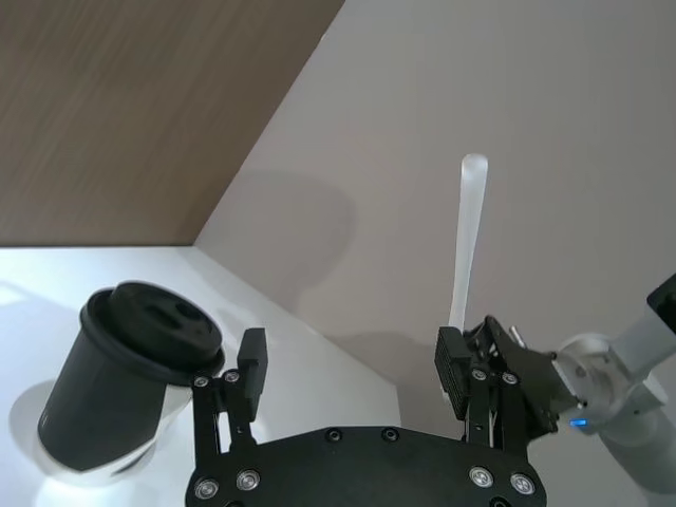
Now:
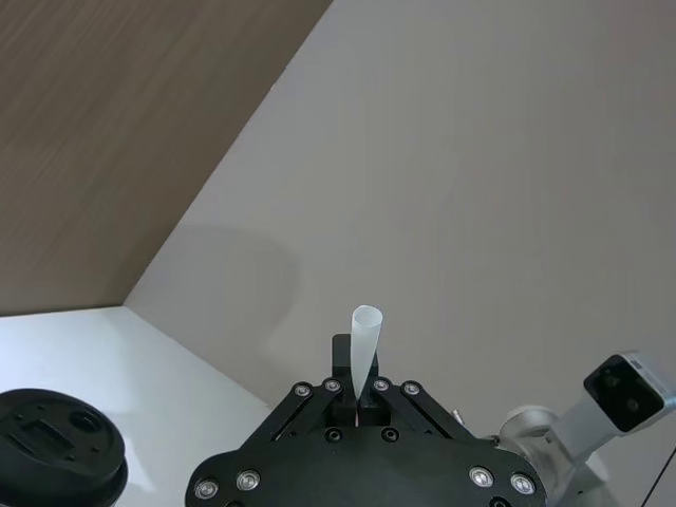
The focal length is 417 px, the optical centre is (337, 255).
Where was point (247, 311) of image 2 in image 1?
[306, 251]
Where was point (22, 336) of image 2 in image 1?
[115, 264]
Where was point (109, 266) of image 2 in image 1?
[181, 207]
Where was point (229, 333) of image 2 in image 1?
[290, 272]
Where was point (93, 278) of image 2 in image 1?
[168, 217]
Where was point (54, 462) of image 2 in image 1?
[171, 333]
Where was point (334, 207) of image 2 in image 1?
[390, 149]
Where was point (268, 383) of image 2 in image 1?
[327, 320]
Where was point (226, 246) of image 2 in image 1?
[286, 189]
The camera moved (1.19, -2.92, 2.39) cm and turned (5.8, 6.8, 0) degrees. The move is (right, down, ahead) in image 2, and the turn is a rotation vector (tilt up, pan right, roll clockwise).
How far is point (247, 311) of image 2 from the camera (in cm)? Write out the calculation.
Match in image 1: (306, 251)
Lens distortion: small
Without the rotation = (306, 251) rotated by (-5.8, -6.8, 0) degrees = (255, 294)
Shift in y = 294 - 311 = -17 px
Pixels from centre = 294 - 255 = 39 px
Depth = (focal length * move down - pixels from centre * move ahead) / shift = (417 * (-2.92) - 39 * 2.39) / (-17) = (-1217.64 - 93.21) / (-17) = -1310.85 / (-17) = 77.1 cm
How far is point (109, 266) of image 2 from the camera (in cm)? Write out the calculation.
Match in image 1: (181, 207)
Lens distortion: small
Without the rotation = (181, 207) rotated by (-5.8, -6.8, 0) degrees = (123, 248)
Shift in y = 248 - 266 = -18 px
Pixels from centre = 248 - 255 = -7 px
Depth = (focal length * move down - pixels from centre * move ahead) / shift = (417 * (-2.92) - (-7) * 2.39) / (-18) = (-1217.64 - (-16.73)) / (-18) = -1200.91 / (-18) = 66.7 cm
